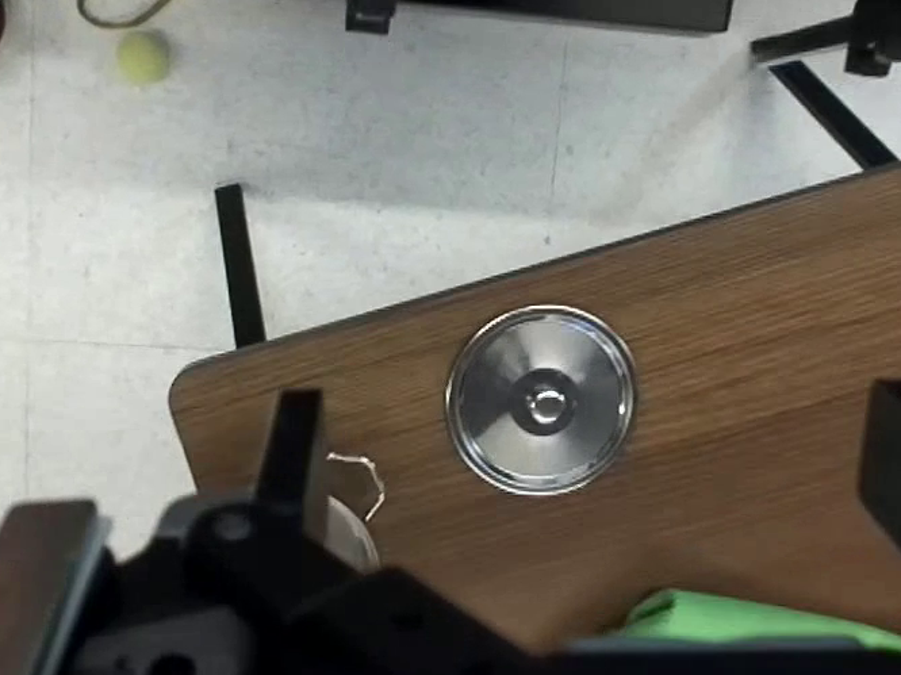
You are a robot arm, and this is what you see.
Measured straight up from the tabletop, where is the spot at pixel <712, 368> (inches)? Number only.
0
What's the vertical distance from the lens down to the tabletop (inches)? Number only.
19
